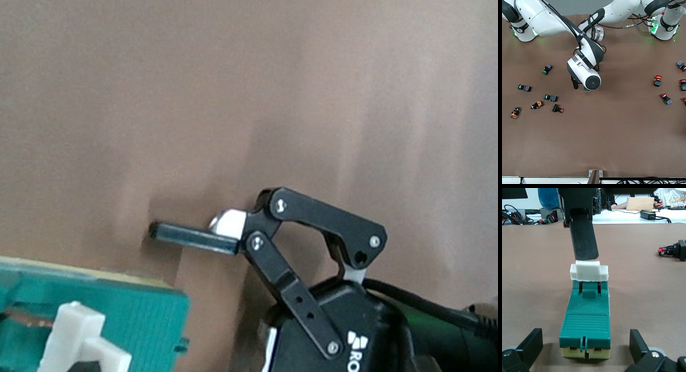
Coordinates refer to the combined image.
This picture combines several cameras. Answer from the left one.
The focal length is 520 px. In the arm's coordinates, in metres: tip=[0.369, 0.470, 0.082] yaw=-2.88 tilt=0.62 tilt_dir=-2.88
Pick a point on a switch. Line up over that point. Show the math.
Switch: at (23, 318)
Spot straight below the gripper: (177, 311)
Offset right in the picture ≈ -0.058 m
Offset up in the picture ≈ 0.013 m
Picture right, in the arm's axes = (cos(yaw), sin(yaw)) = (cos(-2.88), sin(-2.88)) = (-0.966, -0.259)
Picture up, in the arm's axes = (-sin(yaw), cos(yaw)) = (0.259, -0.966)
Move = offset right * picture right + offset up * picture up = -0.058 * (-0.966, -0.259) + 0.013 * (0.259, -0.966) = (0.059, 0.002) m
New position = tip + move = (0.369, 0.470) + (0.059, 0.002) = (0.428, 0.472) m
Length of the move = sqrt(0.059^2 + 0.002^2) = 0.059 m
Lined up before moving (within 0.02 m)? 0.059 >= 0.02, so no
